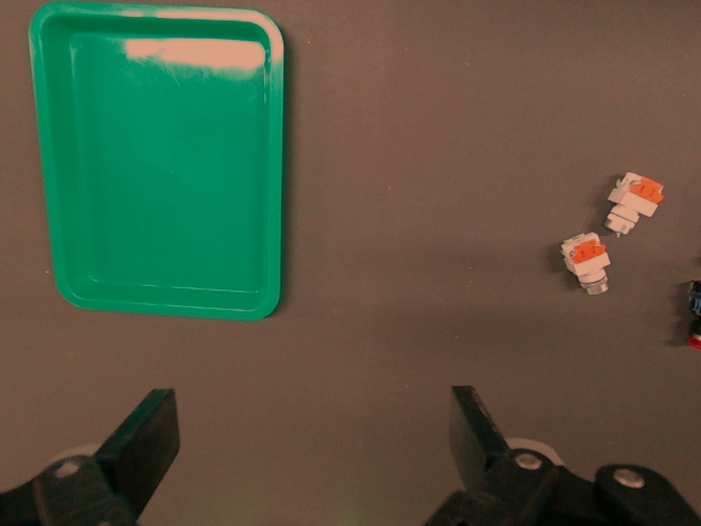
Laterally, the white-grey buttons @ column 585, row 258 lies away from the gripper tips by 26.9 cm to the right.
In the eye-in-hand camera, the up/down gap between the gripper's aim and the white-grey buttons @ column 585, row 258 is 1.4 cm up.
